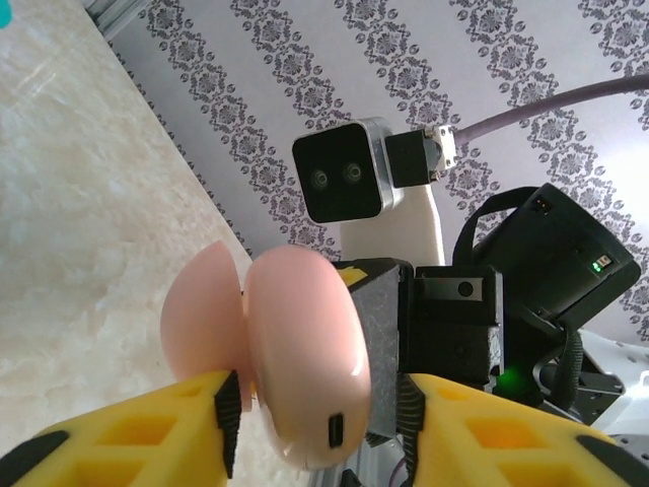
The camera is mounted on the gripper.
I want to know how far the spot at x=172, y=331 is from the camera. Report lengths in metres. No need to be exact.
0.09 metres
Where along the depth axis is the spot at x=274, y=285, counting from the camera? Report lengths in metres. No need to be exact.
0.08 metres
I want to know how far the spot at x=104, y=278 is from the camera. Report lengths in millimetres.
340 millimetres
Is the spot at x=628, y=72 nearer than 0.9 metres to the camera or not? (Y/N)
Y
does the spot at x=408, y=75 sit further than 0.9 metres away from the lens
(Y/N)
N
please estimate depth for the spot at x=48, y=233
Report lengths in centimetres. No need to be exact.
31 centimetres
